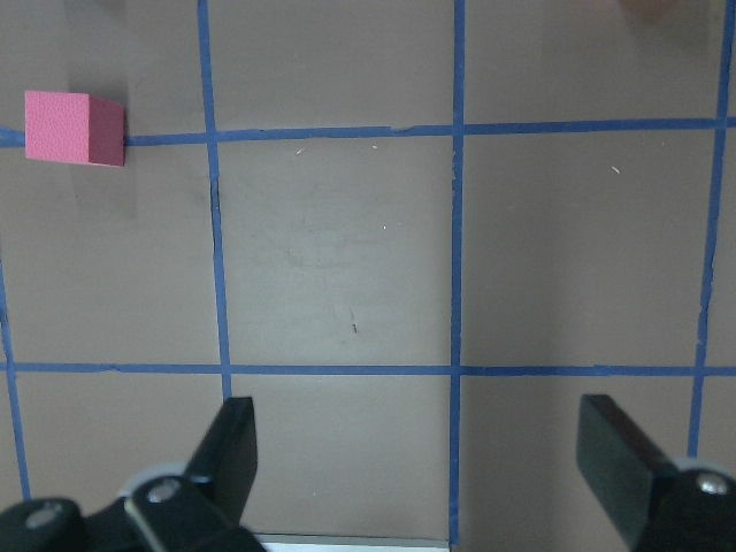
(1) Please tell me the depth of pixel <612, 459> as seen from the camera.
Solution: About 4.8 in.
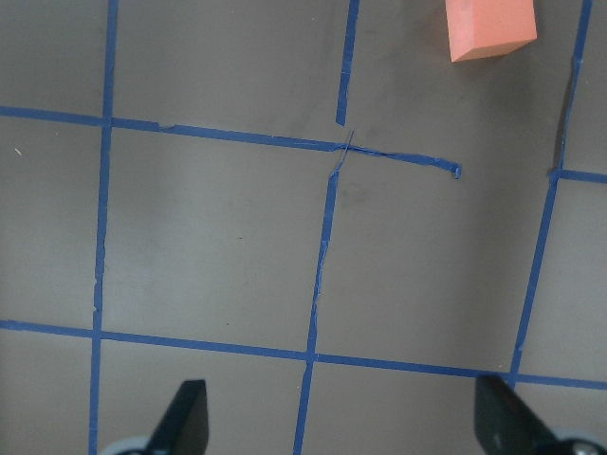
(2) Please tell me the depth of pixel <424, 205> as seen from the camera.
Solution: About 18.9 in.
